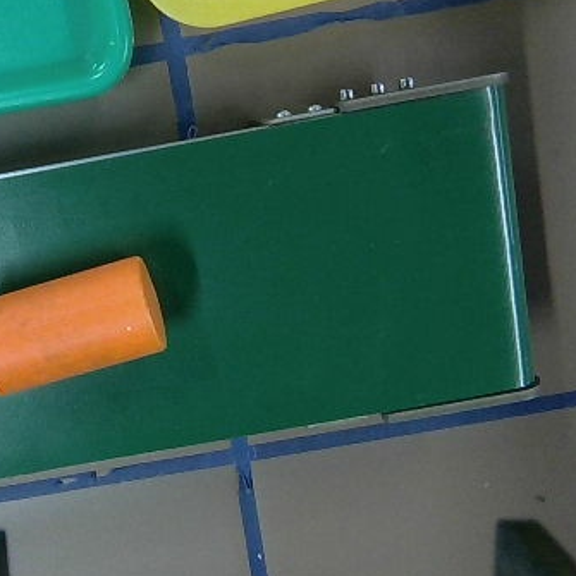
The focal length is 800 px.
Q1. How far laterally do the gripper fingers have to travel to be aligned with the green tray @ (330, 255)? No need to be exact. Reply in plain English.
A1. Measured left/right from the fingertips, the green tray @ (330, 255) sits 6 centimeters right.

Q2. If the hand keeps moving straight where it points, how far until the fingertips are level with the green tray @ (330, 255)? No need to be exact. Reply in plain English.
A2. The forward distance from the fingertips along the tool axis to the green tray @ (330, 255) is 23 centimeters.

